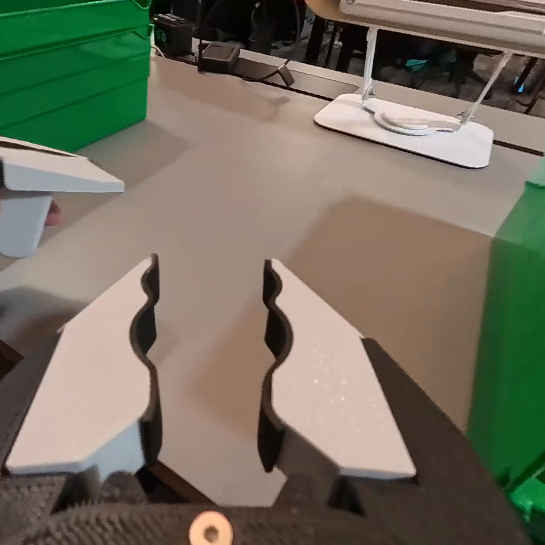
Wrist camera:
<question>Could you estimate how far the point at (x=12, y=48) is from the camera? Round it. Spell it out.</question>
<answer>Twenty-seven centimetres</answer>
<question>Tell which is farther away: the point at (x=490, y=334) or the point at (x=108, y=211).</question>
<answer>The point at (x=108, y=211)</answer>
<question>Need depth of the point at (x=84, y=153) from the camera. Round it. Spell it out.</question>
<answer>Thirty-seven centimetres</answer>
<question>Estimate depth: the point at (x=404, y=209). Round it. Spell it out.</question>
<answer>Thirty-nine centimetres</answer>
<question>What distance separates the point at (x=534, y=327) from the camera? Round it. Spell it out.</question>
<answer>Nineteen centimetres</answer>
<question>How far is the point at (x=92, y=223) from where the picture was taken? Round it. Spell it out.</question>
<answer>Twenty-nine centimetres</answer>
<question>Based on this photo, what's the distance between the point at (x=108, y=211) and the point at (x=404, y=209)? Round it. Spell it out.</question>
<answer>Twenty-nine centimetres</answer>
